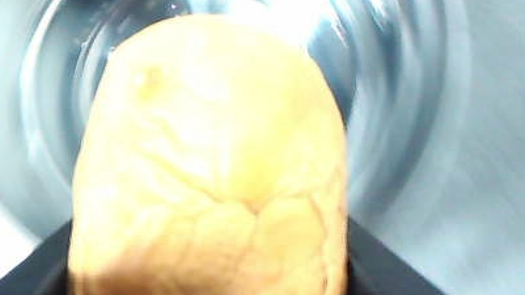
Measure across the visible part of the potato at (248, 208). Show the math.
Actual size ~ 4.6 cm
Endpoints: (72, 208), (346, 208)
Size in pixels = 346 - 72 = 274 px
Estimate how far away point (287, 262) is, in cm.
9.0
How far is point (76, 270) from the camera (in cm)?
9.8
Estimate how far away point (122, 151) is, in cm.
9.5
